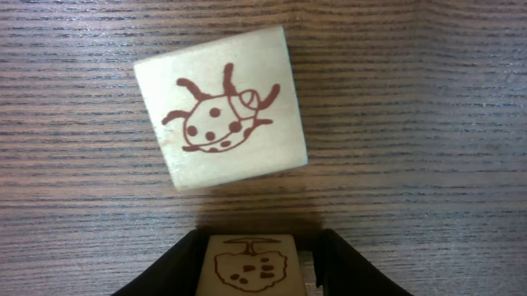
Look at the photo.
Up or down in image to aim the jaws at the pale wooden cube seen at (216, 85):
Up
